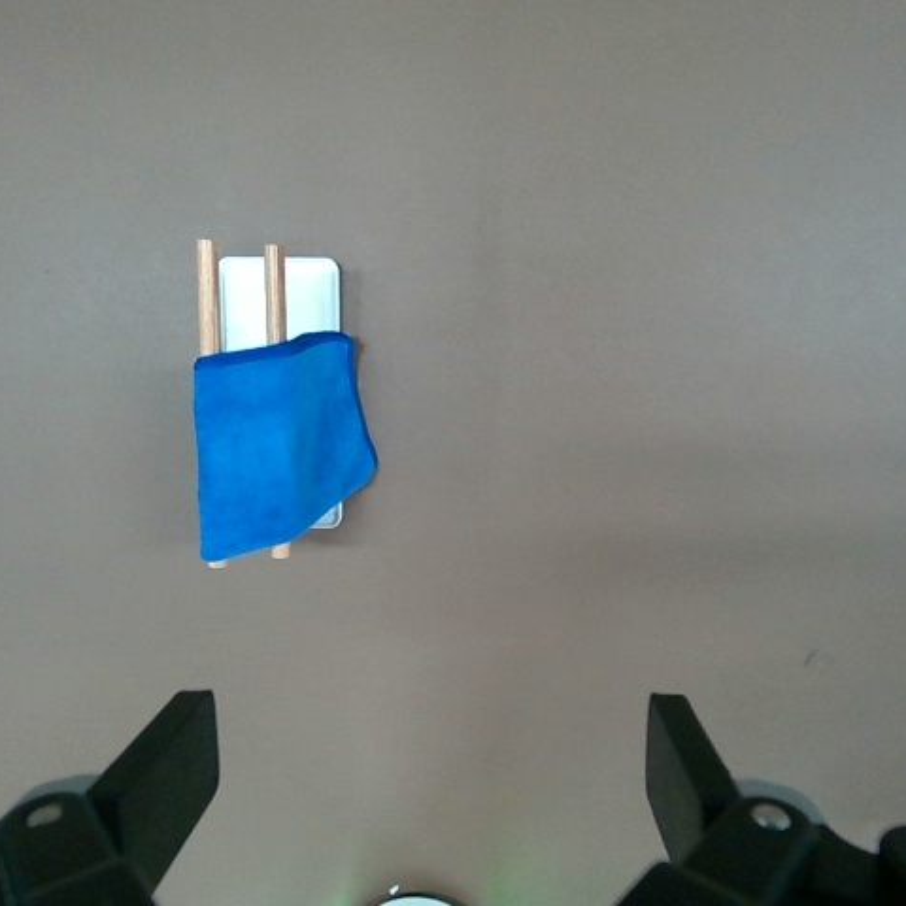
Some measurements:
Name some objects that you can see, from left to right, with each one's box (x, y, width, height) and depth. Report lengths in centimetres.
blue cloth: [194, 332, 184, 230], 56.2 cm
wooden stick: [196, 240, 30, 328], 51.6 cm
white rectangular board: [219, 257, 123, 271], 64.3 cm
wooden stick: [264, 243, 27, 316], 54.3 cm

